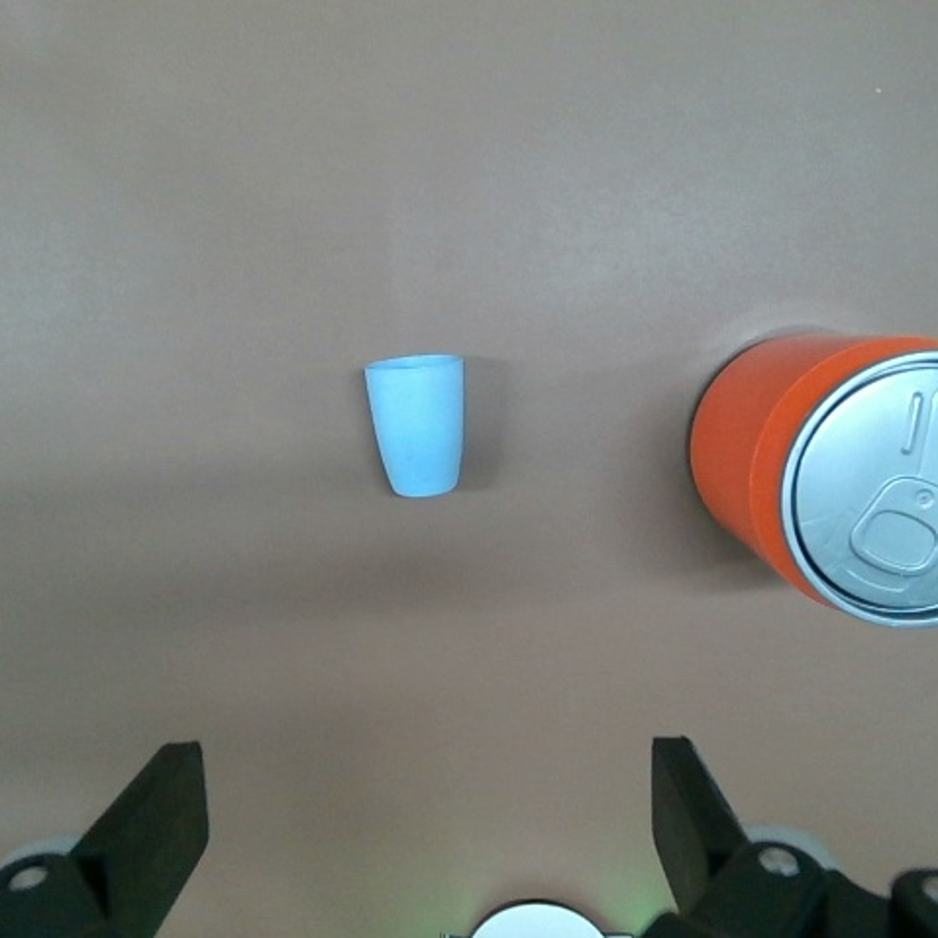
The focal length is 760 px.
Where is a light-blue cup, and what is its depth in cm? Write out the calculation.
Location: (416, 393)
Edge pixels: (375, 429), (461, 423)
Size in pixels = √((461 − 375)² + (429 − 423)²) = 86 px
Actual size ≈ 6.7 cm
Distance from the camera = focal length × actual size ÷ size in pixels = 760 × 6.7 ÷ 86 = 59.2 cm
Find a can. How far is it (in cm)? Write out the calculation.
Location: (891, 469)
Edge pixels: (824, 603), (931, 337)
Size in pixels = √((931 − 824)² + (603 − 337)²) = 287 px
Actual size ≈ 16.5 cm
Distance from the camera = focal length × actual size ÷ size in pixels = 760 × 16.5 ÷ 287 = 43.7 cm
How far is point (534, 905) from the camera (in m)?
0.73
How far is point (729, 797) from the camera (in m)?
0.70
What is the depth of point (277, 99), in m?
0.60
